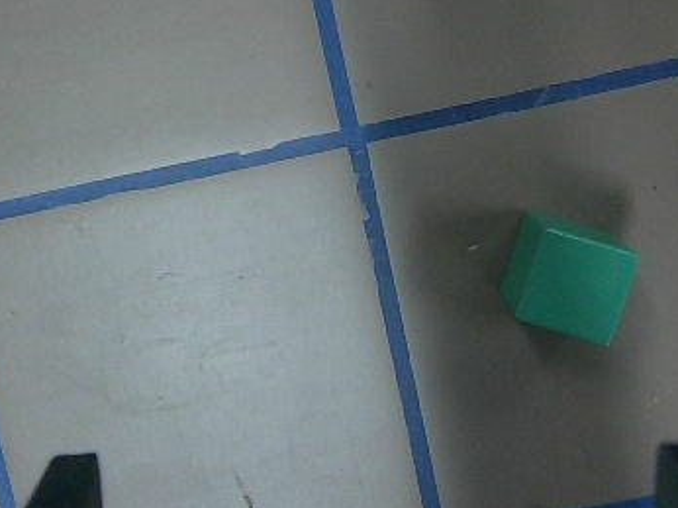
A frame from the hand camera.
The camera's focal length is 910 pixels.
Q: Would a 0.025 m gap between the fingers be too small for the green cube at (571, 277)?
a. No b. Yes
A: b
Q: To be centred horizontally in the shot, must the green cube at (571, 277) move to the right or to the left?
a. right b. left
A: b
